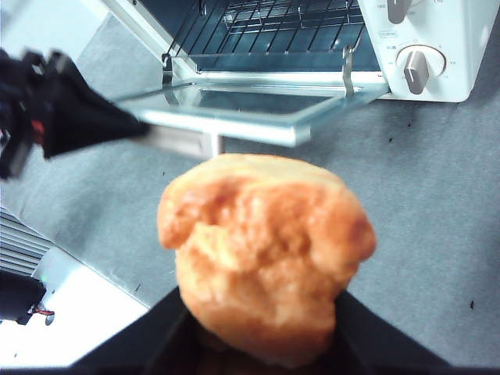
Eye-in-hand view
Query: Tell me if the orange-golden bread at column 266, row 250 would slide into a 3 centimeters opening without touching the sides.
A) No
B) Yes
Result: A) No
Query: How much distance separates the camera from the oven at column 445, row 32?
A) 36.9 centimeters
B) 24.5 centimeters
C) 55.7 centimeters
D) 16.2 centimeters
Result: B) 24.5 centimeters
Query: Estimate how far from the lens the orange-golden bread at column 266, row 250 is.
A) 15.1 centimeters
B) 7.3 centimeters
Result: B) 7.3 centimeters
